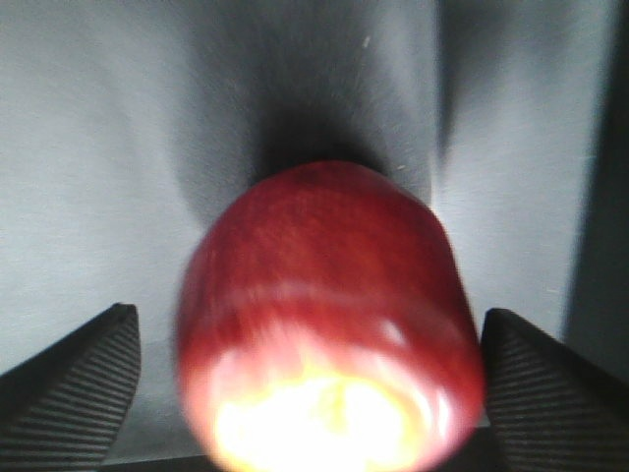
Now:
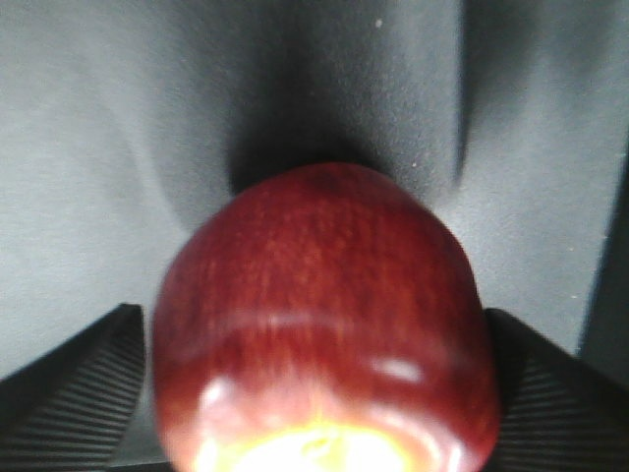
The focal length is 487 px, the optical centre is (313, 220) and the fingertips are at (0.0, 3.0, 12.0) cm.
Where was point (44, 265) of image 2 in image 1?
[64, 261]
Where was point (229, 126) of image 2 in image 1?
[236, 133]
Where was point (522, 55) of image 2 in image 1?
[497, 61]
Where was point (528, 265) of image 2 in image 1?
[509, 261]
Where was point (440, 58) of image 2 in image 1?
[422, 71]
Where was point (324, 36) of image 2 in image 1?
[319, 54]
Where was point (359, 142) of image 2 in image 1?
[352, 145]
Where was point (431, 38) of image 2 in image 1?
[414, 54]
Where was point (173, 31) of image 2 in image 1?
[187, 49]
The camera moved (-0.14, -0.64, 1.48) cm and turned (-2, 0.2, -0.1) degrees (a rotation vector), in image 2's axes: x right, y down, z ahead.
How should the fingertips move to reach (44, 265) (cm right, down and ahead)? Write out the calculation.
Same point in image 1: (64, 261)
Lens distortion: small
Without the rotation = (64, 261) rotated by (2, -0.2, 0.1) degrees = (62, 244)
Shift in y = 244 - 265 = -21 px
Pixels from centre = 244 - 220 = 24 px
Depth = (focal length * move down - pixels from centre * move ahead) / shift = (487 * (-0.64) - 24 * 1.48) / (-21) = (-311.68 - 35.52) / (-21) = -347.2 / (-21) = 16.5 cm
Right of the camera: about -8.9 cm
Down from the camera: about 1.5 cm
Offset = (right, down, depth) - fingertips = (-8.9, 1.5, 16.5) - (0.0, 3.0, 12.0) = (-8.9, -1.5, 4.5) cm
Between the fingers? no
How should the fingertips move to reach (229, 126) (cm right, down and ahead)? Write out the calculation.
Same point in image 1: (236, 133)
Lens distortion: small
Without the rotation = (236, 133) rotated by (2, -0.2, 0.1) degrees = (234, 115)
Shift in y = 115 - 126 = -11 px
Pixels from centre = 115 - 220 = -105 px
Depth = (focal length * move down - pixels from centre * move ahead) / shift = (487 * (-0.64) - (-105) * 1.48) / (-11) = (-311.68 - (-155.4)) / (-11) = -156.28 / (-11) = 14.2 cm
Right of the camera = (x - centre x) * depth / focal length = (229 - 313) * 14.2 / 487 = -2.4 cm
Down from the camera = (y - centre y) * depth / focal length = (126 - 220) * 14.2 / 487 = -2.7 cm
Offset = (right, down, depth) - fingertips = (-2.4, -2.7, 14.2) - (0.0, 3.0, 12.0) = (-2.4, -5.7, 2.2) cm
Between the fingers? no
